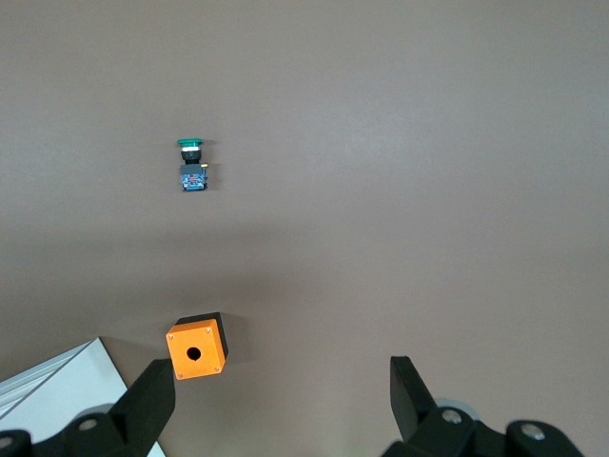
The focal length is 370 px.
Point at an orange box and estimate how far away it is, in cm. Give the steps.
Location: (195, 340)
Opposite edges: (191, 316), (203, 375)
Apparent size = √((203 - 191)² + (375 - 316)²) = 60 px
Real size ≈ 9.7 cm
Distance = focal length × real size / apparent size = 370 × 9.7 / 60 = 59.8 cm
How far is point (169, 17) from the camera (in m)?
0.551
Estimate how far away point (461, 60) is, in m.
0.567
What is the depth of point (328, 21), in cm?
55.5
